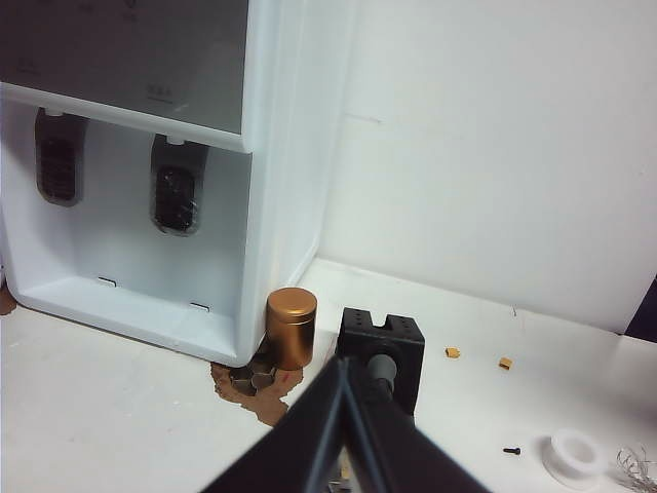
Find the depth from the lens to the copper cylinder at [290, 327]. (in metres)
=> Estimated at 0.418 meters.
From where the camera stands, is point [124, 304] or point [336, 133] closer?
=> It looks like point [124, 304] is nearer.
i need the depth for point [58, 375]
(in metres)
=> Estimated at 0.394 meters.
